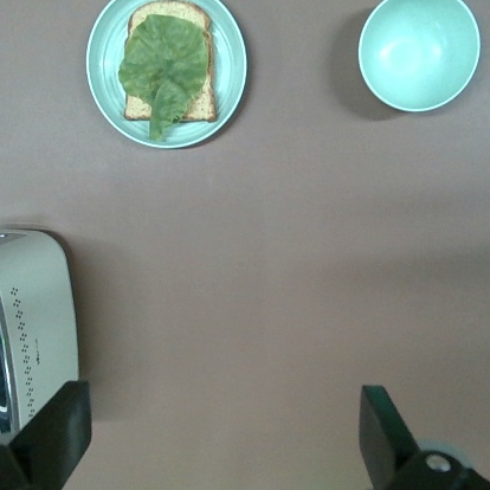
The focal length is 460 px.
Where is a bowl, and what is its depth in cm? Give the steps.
Location: (420, 37)
Opposite edges: (359, 49), (479, 49)
Span in the image = 479 - 359 = 120 px
Actual span ~ 13.5 cm
Distance from the camera = focal length * actual span / span in the image = 460 * 13.5 / 120 = 51.8 cm
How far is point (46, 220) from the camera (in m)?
0.630
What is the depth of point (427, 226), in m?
0.601
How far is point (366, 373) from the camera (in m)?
0.643
